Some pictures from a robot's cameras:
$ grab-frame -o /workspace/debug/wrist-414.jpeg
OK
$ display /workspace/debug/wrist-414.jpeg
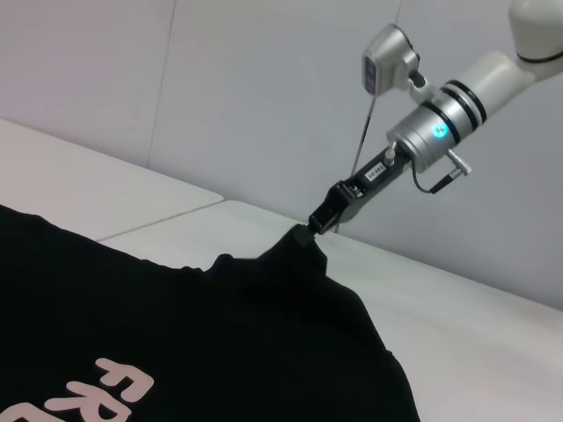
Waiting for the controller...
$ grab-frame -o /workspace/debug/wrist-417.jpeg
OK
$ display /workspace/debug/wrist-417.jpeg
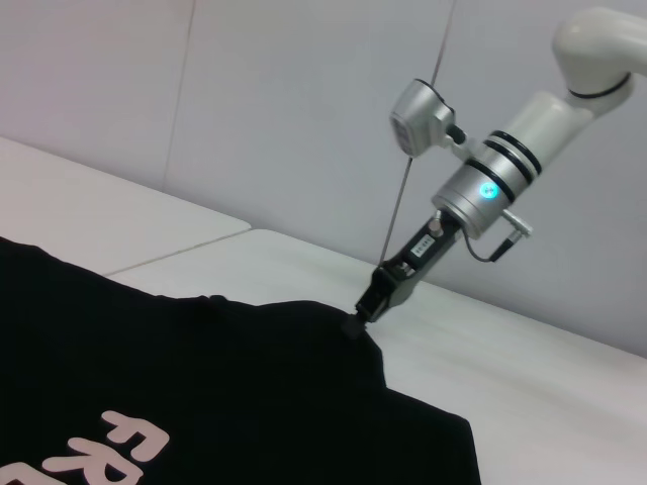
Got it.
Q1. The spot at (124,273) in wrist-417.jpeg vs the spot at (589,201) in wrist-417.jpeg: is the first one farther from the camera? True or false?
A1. False.

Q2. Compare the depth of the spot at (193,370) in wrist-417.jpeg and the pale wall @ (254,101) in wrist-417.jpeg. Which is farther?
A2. pale wall @ (254,101) in wrist-417.jpeg

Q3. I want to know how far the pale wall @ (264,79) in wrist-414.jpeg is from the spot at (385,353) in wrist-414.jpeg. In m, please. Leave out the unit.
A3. 0.495

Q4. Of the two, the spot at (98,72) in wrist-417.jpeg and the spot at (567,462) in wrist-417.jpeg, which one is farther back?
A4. spot at (98,72) in wrist-417.jpeg

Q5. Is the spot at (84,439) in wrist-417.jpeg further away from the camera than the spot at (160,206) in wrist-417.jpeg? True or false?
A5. False.

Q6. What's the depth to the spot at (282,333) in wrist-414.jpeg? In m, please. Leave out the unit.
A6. 0.480

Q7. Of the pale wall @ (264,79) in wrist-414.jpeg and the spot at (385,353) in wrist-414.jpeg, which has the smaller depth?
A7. spot at (385,353) in wrist-414.jpeg

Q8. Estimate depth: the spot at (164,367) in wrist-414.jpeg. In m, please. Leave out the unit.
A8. 0.394

